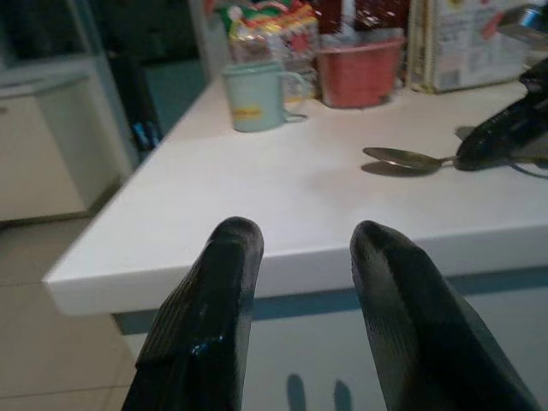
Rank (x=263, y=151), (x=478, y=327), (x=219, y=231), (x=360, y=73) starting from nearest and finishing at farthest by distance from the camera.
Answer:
(x=478, y=327)
(x=219, y=231)
(x=263, y=151)
(x=360, y=73)

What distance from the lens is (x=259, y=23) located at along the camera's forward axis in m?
0.57

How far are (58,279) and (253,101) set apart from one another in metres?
0.30

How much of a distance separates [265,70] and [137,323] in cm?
32.1

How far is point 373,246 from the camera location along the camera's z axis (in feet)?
0.27

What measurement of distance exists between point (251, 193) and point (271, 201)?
0.089 ft

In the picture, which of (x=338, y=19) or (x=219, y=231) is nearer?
(x=219, y=231)

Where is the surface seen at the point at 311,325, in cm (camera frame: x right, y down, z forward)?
(2.6, 9.5, 27.3)

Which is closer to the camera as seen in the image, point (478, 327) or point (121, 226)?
point (478, 327)

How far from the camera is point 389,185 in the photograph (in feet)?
0.94

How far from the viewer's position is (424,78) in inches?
20.65

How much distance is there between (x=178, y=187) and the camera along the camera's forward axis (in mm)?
343

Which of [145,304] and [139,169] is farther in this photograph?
[139,169]

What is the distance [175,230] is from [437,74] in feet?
1.44

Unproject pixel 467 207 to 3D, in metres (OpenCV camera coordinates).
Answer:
(0.131, 0.002, 0.243)

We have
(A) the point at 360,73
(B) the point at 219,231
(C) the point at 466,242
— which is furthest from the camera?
(A) the point at 360,73

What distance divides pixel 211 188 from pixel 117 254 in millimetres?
108

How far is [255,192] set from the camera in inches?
12.19

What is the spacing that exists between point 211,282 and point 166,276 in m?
0.18

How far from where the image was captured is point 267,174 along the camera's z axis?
0.34m

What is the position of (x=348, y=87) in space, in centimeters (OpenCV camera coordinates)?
(10.0, -16.5, 49.2)

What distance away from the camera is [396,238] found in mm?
83

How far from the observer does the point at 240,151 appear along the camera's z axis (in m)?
0.41
